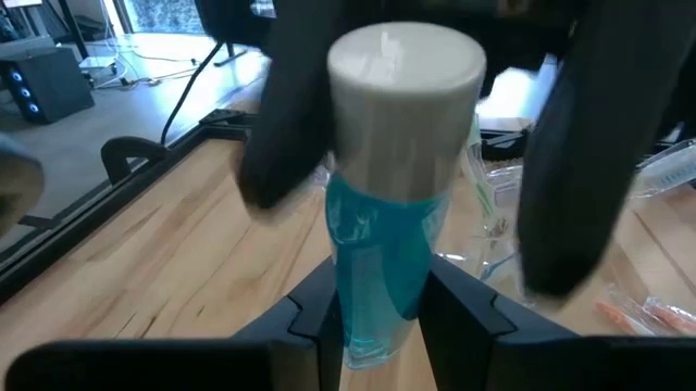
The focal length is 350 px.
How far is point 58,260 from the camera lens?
36.4 centimetres

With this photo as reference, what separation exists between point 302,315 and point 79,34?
4.84 m

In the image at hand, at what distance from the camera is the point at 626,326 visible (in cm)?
28.8

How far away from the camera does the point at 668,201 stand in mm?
434

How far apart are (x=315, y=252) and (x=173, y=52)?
15.668ft

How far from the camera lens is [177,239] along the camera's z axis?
0.39 metres

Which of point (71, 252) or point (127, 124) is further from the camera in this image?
point (127, 124)

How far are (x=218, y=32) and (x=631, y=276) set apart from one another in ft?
1.32

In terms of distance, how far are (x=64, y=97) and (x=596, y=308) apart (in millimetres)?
3813

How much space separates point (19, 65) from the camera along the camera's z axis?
2.60m

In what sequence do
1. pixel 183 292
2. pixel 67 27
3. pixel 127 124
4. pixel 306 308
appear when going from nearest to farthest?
pixel 306 308 < pixel 183 292 < pixel 127 124 < pixel 67 27

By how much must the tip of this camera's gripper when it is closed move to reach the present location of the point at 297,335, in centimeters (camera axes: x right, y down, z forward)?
(-1.9, 0.4, -5.2)

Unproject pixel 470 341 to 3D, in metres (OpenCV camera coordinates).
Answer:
(0.023, 0.027, 0.066)

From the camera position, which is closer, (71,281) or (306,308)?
(306,308)

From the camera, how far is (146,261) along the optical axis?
36.2 centimetres

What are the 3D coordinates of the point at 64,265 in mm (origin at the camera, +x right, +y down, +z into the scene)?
(-294, 69, 358)

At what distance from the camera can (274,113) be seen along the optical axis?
0.04 m

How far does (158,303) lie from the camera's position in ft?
1.04

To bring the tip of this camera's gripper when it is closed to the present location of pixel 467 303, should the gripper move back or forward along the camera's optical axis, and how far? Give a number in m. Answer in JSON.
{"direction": "back", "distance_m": 0.040}

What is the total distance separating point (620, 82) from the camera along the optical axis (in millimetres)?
42

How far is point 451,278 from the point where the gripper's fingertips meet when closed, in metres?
0.03

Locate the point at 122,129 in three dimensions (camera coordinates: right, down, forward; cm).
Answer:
(-177.9, -53.9, 272.2)

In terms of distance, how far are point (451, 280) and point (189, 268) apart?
0.33 metres

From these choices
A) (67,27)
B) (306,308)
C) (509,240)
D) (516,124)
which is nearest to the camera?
(306,308)

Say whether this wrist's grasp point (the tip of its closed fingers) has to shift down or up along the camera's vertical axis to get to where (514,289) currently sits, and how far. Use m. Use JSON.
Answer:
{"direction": "down", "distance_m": 0.064}

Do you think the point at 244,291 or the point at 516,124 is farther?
the point at 516,124

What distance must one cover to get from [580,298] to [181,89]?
152.82 inches
